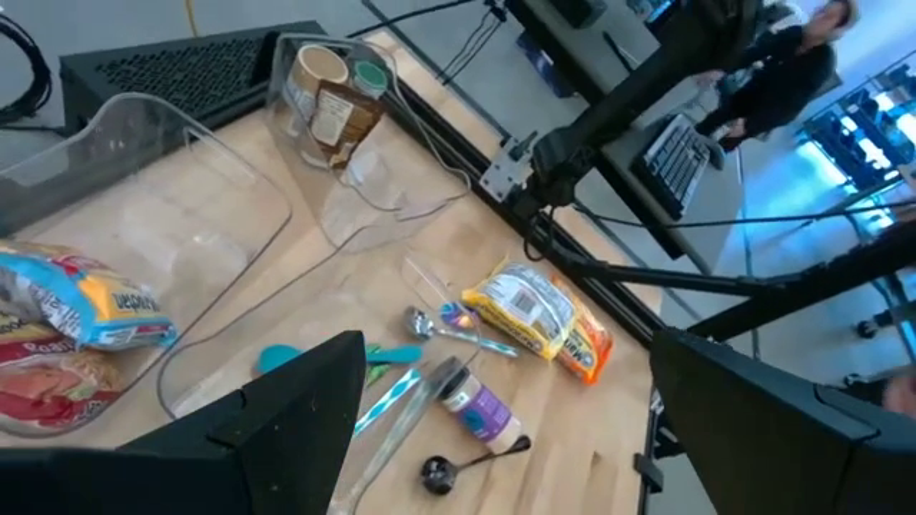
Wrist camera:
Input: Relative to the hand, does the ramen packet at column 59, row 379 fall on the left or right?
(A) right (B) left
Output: B
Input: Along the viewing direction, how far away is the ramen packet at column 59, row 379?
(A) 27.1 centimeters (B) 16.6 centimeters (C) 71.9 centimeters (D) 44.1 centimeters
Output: A
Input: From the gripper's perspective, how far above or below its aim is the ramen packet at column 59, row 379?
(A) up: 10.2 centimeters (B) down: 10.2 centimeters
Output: B
